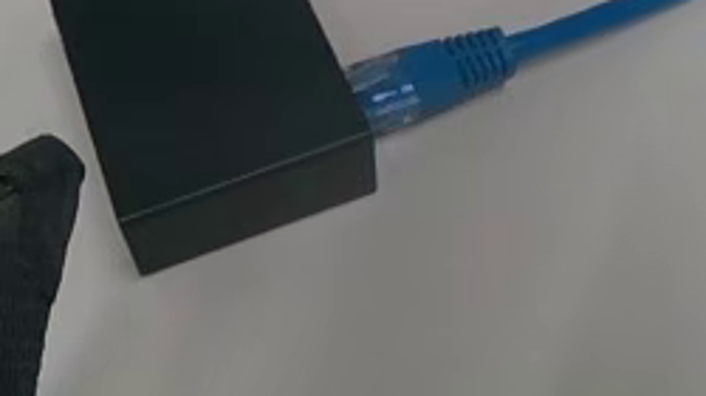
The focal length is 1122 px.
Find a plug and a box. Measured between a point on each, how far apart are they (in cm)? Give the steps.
Plug: at (425, 83), depth: about 19.6 cm
Box: at (207, 95), depth: about 18.6 cm
Difference in the image plane: about 3.7 cm
Depth difference = 19.6 - 18.6 = 1.0 cm
Distance = sqrt(difference in the image plane^2 + depth difference^2) = sqrt(3.7^2 + 1.0^2) = 3.8 cm
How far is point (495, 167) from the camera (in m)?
0.196
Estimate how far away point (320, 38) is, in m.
0.192
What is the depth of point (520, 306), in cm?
18.1
